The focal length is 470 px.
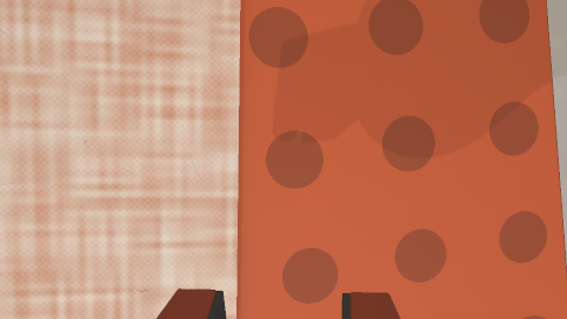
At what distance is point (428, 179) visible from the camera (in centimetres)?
17.0

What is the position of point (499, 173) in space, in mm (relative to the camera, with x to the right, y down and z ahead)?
(82, 5, 173)

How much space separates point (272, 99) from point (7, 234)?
3.75 inches

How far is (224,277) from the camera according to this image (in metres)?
0.162

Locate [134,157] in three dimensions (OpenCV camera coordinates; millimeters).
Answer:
(-49, -1, 157)

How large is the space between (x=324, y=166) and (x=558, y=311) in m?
0.113

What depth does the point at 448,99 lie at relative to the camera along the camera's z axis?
0.555ft

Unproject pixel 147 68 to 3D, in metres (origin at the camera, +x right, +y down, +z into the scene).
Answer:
(-0.044, -0.029, 0.156)

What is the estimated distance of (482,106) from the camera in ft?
0.560

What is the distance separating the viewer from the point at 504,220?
6.86 inches

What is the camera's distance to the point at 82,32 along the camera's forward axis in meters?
0.153

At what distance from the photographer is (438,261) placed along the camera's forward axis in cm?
17.3

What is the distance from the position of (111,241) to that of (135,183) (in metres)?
0.021

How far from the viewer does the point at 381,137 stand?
0.550 feet

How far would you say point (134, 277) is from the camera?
15.9 cm
